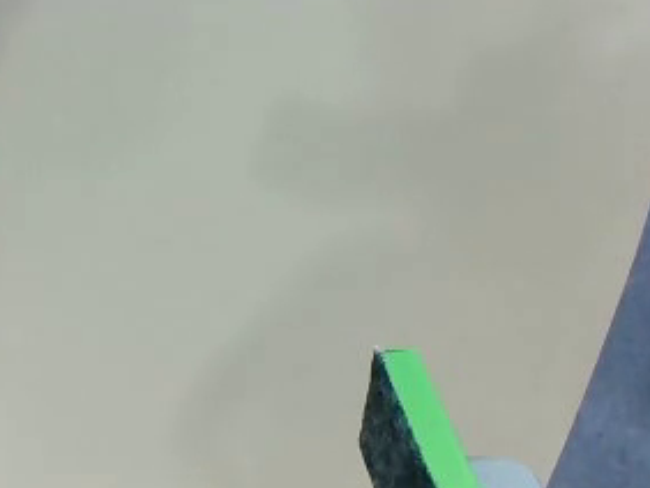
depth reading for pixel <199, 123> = 14.6 inches
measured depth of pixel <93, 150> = 14.2 inches
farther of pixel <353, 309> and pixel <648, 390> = pixel <648, 390>
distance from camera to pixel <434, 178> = 15.5 inches
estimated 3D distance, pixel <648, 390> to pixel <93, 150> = 51.8 inches
